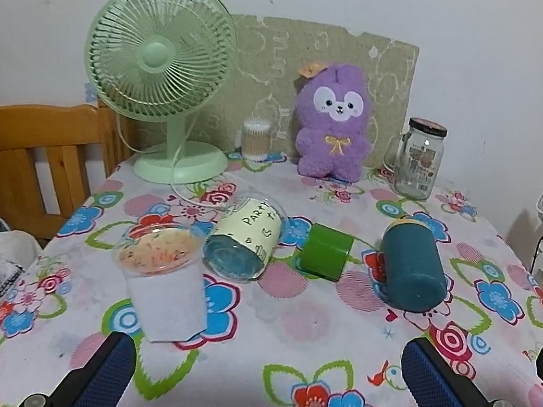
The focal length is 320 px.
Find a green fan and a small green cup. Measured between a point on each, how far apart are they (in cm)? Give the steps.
Green fan: pixel (163, 42), depth ≈ 33.9 cm
Small green cup: pixel (325, 252), depth ≈ 32.2 cm
Offset in the image plane ≈ 33.0 cm
Depth offset = 33.9 − 32.2 = 1.7 cm
Total distance = √(offset in the image plane² + depth offset²) = √(33.0² + 1.7²) = 33.0 cm
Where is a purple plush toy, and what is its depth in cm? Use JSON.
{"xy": [334, 104], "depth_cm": 51.5}
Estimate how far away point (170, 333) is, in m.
0.250
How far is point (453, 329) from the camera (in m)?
0.290
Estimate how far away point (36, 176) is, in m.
0.659
